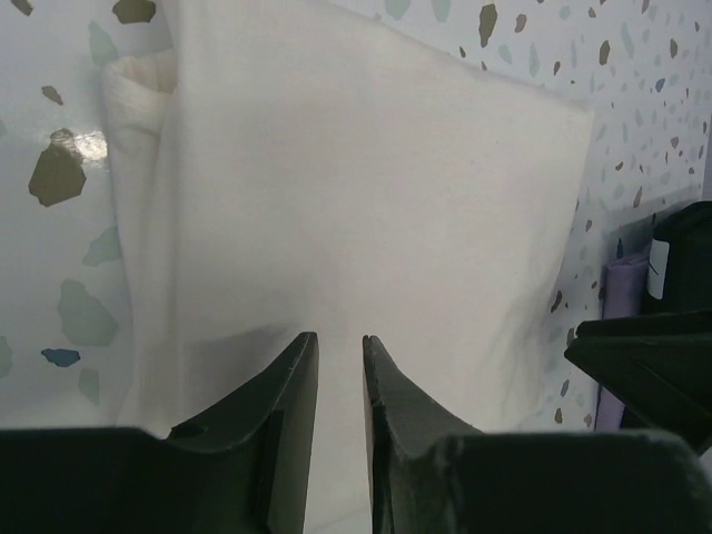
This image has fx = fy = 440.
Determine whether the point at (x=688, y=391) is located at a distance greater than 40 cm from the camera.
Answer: nope
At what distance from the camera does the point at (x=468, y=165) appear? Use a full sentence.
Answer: The z-distance from the camera to the point at (x=468, y=165) is 24.5 cm.
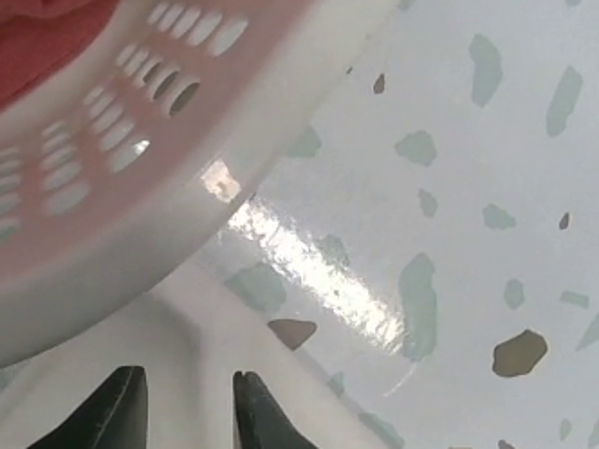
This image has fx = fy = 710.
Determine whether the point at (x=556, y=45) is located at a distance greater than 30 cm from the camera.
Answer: nope
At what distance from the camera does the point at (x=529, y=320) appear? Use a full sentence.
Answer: The z-distance from the camera to the point at (x=529, y=320) is 21.8 cm.
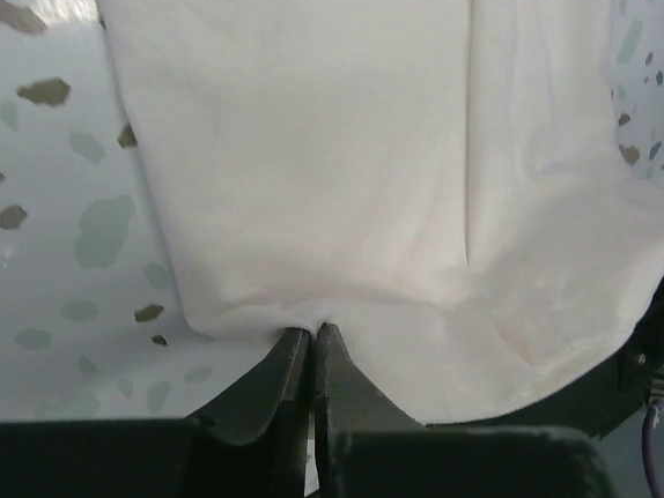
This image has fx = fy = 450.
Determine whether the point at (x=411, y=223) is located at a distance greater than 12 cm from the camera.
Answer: yep
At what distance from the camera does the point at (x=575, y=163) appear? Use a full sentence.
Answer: The z-distance from the camera to the point at (x=575, y=163) is 25.0 cm.
